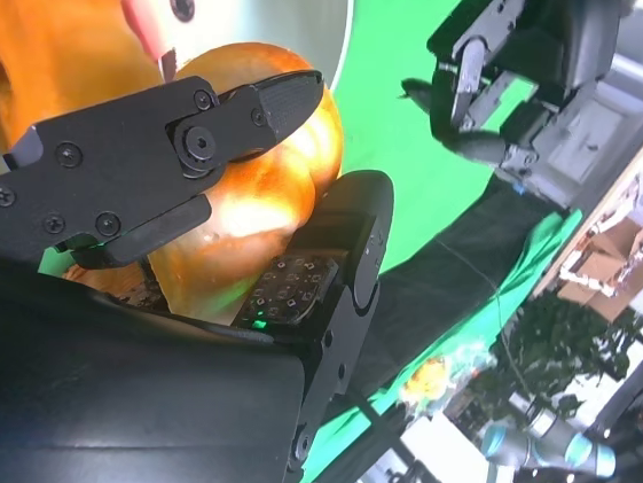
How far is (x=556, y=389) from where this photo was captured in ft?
12.855

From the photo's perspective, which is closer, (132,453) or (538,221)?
(132,453)

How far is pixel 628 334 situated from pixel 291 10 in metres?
4.598

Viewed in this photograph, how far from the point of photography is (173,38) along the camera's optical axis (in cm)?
22.1

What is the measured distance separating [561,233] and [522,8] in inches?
41.50

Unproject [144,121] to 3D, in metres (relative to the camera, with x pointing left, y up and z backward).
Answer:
(0.038, 0.026, -0.096)

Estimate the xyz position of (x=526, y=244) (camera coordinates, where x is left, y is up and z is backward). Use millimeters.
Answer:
(-519, -9, -1137)

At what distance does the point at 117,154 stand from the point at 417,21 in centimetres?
41.3

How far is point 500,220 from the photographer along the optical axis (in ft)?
3.877

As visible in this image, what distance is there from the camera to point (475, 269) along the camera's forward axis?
1.094m

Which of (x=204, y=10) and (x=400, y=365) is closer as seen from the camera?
(x=204, y=10)

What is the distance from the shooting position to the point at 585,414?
13.008 feet

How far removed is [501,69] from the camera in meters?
0.286

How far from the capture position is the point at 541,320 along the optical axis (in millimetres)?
4008

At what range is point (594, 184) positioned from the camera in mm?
1891

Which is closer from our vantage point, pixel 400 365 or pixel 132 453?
pixel 132 453

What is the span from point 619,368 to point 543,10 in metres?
4.547
